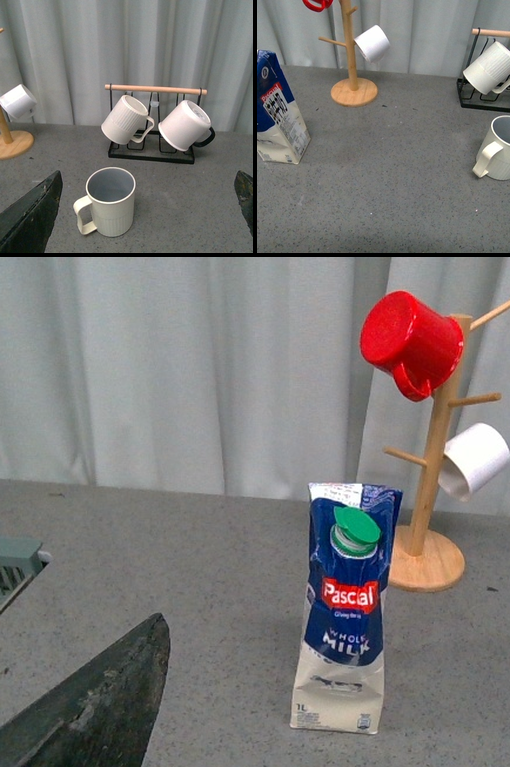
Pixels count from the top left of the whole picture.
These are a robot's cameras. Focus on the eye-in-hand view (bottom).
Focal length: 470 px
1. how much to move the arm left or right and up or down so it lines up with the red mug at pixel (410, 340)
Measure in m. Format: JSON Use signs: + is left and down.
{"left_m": -0.070, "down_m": -0.022}
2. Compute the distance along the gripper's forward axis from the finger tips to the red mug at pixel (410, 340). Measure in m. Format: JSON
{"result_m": 0.351}
